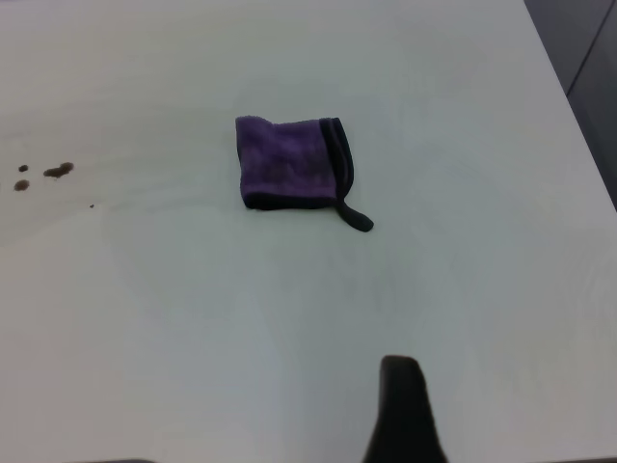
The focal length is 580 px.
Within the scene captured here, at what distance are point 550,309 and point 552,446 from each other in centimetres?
12.0

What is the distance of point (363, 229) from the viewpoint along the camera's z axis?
567 mm

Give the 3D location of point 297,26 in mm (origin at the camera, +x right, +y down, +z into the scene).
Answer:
(-7, -262, 736)

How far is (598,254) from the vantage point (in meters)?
0.555

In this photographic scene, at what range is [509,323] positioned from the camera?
1.686 feet

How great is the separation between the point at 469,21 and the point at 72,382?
613 millimetres

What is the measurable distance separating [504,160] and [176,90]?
370mm

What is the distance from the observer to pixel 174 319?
514 mm

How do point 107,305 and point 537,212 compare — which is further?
point 537,212

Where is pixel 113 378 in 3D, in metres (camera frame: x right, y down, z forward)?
(-0.156, 0.117, 0.485)

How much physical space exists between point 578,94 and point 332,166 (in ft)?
2.013

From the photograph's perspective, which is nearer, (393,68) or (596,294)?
(596,294)

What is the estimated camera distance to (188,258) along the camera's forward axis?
548 millimetres

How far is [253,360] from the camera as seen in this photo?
19.43 inches

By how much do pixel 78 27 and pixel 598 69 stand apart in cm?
77.4

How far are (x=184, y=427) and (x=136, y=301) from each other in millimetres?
124

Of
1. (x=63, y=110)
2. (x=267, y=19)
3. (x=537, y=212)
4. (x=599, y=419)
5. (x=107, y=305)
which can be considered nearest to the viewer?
(x=599, y=419)

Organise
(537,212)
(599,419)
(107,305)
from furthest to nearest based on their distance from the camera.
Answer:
(537,212)
(107,305)
(599,419)

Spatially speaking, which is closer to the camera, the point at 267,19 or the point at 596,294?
the point at 596,294

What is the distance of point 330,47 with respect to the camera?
714 mm

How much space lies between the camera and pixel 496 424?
0.466m

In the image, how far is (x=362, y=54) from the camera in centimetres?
70.8

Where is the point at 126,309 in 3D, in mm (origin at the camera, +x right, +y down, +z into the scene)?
(-156, 64, 520)
